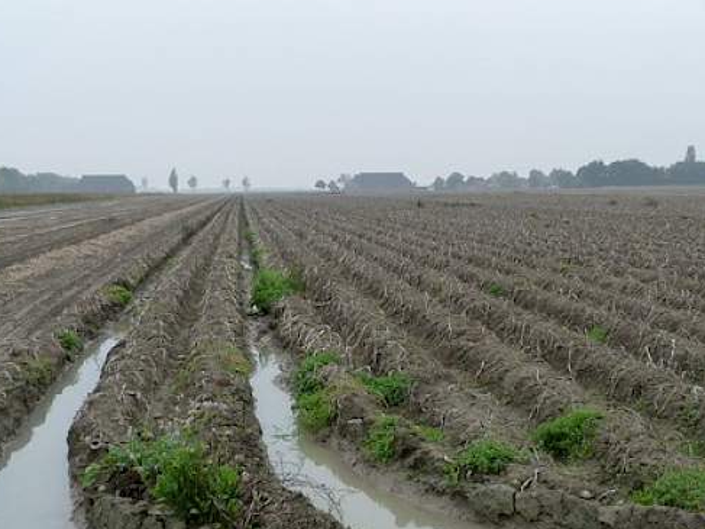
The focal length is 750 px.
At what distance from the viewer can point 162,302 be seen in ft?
45.8

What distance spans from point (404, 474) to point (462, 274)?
9826 mm

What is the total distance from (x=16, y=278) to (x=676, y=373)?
14858 mm

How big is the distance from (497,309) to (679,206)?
119ft

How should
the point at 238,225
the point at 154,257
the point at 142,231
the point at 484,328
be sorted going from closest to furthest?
the point at 484,328 → the point at 154,257 → the point at 142,231 → the point at 238,225

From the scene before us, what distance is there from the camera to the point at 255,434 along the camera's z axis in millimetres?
7614

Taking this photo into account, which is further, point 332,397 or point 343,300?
point 343,300

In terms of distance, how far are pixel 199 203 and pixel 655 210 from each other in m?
51.9

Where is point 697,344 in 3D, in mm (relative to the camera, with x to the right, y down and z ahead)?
(4338, 1002, 8956)

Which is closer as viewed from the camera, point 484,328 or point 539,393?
point 539,393

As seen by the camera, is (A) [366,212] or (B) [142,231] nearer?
(B) [142,231]

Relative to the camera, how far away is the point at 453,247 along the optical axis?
71.6 feet

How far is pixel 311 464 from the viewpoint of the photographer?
7.43m

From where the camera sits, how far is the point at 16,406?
29.2 ft

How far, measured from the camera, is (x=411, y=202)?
63872mm

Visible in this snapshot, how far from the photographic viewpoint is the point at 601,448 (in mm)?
6369

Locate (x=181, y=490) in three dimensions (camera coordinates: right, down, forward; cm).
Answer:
(-122, 164, 555)

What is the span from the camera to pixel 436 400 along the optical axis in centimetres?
800

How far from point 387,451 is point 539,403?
1756 mm

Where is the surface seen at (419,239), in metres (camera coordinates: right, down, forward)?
(2.30, -0.82, 25.12)

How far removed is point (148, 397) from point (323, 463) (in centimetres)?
253

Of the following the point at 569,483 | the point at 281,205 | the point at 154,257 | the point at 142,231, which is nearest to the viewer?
the point at 569,483

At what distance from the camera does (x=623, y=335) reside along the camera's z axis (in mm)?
9725
